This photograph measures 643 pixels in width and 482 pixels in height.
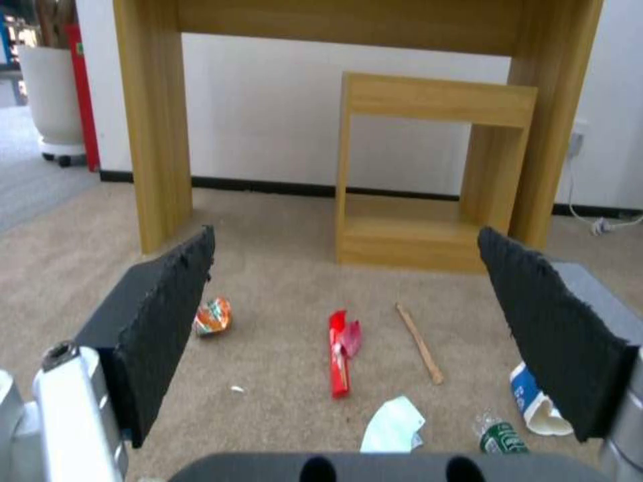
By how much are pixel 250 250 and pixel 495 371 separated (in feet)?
2.704

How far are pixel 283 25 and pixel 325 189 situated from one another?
0.639m

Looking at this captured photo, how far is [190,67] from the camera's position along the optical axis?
1547 mm

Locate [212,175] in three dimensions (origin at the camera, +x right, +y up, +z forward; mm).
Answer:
(-576, 251, 1673)

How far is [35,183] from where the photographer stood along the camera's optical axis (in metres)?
1.603

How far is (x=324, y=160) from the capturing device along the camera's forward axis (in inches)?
64.85

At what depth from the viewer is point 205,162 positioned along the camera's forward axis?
1.658m

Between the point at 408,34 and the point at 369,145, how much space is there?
458mm

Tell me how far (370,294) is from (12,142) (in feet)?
8.847

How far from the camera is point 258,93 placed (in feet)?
5.167

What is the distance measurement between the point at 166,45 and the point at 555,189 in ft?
4.535

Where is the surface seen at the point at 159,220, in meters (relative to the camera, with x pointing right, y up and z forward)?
(-0.592, 0.050, 1.157)

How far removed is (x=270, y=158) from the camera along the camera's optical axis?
1.650 metres

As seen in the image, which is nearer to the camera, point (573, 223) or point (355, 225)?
point (355, 225)

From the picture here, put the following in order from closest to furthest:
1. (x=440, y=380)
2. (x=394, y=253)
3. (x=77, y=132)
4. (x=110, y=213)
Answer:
1. (x=440, y=380)
2. (x=394, y=253)
3. (x=110, y=213)
4. (x=77, y=132)

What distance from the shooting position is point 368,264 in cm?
113.0

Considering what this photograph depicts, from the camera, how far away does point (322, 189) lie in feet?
5.506

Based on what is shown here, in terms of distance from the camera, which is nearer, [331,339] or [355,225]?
[331,339]

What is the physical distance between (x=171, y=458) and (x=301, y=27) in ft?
3.759

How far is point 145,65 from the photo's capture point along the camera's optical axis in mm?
1023

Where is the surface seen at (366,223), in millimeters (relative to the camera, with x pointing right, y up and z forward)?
(161, 41, 1180)

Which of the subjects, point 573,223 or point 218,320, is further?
point 573,223

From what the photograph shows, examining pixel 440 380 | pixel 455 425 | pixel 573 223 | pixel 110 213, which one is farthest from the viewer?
pixel 573 223
